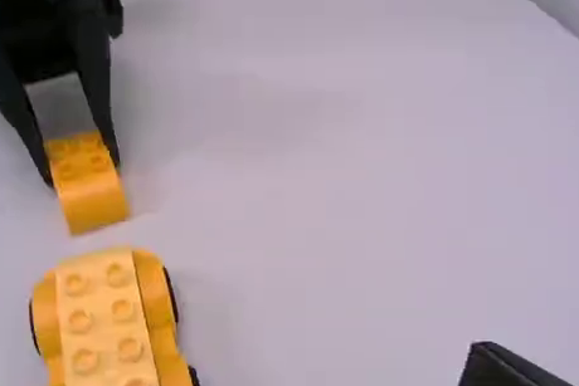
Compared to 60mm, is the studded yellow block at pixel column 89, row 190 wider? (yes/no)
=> no
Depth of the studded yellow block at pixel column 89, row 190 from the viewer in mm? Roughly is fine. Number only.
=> 252
